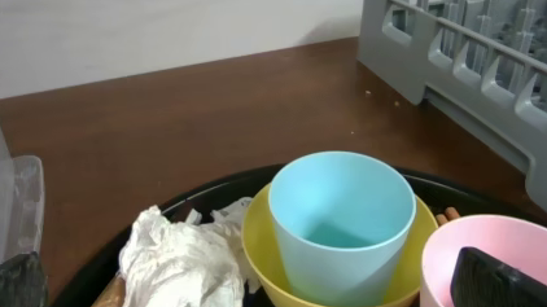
Fill the blank with left or right so the sentence is correct for the camera view: 'The gripper is not to the ___ of the pink cup at <515, 240>.'
right
If every pixel's x were replaced by width minus x, which side would the pink cup at <515, 240> land on, left or right?
left
